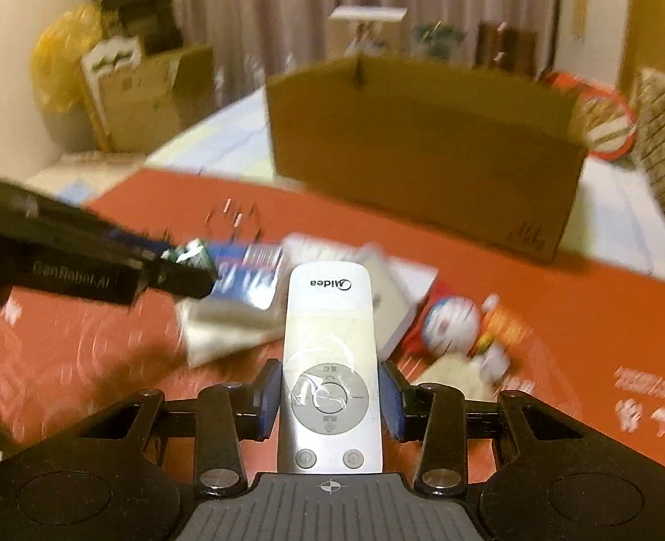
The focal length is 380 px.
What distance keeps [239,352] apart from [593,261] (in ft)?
1.138

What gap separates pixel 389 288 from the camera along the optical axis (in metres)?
0.251

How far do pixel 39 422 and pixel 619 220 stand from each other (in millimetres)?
635

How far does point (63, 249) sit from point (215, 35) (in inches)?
76.90

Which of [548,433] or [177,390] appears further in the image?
[177,390]

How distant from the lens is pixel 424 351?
24.2cm

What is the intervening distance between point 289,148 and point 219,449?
1.265 feet

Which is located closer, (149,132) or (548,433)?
(548,433)

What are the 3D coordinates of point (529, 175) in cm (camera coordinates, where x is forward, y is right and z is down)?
(27.8, 16.4, -8.0)

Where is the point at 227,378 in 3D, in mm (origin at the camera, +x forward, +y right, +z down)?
(242, -71, 73)

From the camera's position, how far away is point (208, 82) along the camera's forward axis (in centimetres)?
122.6

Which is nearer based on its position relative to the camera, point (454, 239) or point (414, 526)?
point (414, 526)

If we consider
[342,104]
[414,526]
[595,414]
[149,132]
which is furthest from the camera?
[149,132]

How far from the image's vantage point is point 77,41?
105.2 cm

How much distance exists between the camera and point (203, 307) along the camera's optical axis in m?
0.266

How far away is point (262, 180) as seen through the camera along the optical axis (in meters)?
0.456

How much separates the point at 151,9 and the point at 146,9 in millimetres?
35

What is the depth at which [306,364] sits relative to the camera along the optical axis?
0.135m

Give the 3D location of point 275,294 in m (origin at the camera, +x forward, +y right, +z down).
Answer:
(0.258, -0.039, 0.016)

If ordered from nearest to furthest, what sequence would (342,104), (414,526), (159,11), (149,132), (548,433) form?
(414,526), (548,433), (342,104), (149,132), (159,11)

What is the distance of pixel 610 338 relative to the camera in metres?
0.248

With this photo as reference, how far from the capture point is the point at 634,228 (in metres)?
0.361

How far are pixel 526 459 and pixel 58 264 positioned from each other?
0.471 ft
